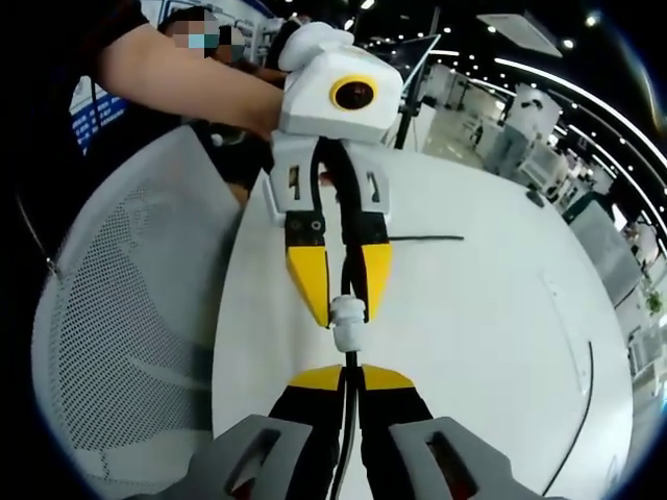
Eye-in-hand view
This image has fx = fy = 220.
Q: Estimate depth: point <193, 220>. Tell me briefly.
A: The distance from the camera to point <193, 220> is 9.4 inches.
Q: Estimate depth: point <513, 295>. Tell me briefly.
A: The distance from the camera to point <513, 295> is 11.3 inches.
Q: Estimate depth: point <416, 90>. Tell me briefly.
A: The distance from the camera to point <416, 90> is 20.7 inches.
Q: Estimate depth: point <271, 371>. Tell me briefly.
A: The distance from the camera to point <271, 371> is 7.3 inches.
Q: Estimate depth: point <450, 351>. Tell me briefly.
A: The distance from the camera to point <450, 351> is 8.6 inches.
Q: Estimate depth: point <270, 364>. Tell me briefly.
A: The distance from the camera to point <270, 364> is 7.4 inches.
